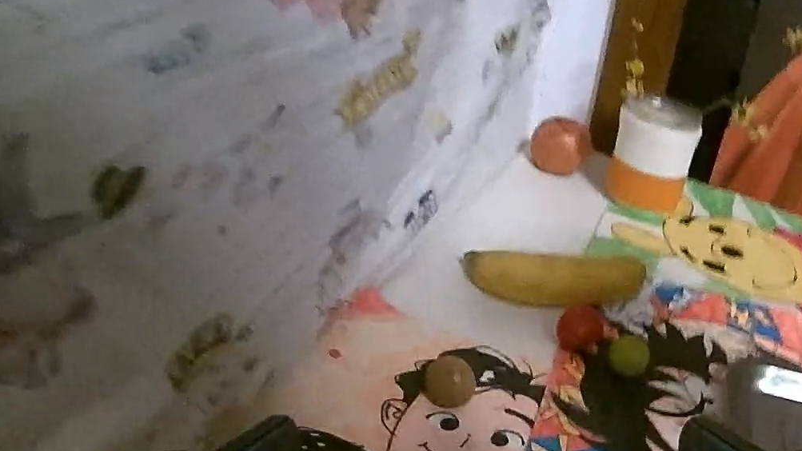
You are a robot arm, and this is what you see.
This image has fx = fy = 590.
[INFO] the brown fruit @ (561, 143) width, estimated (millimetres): 64
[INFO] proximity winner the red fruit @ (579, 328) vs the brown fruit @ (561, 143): red fruit
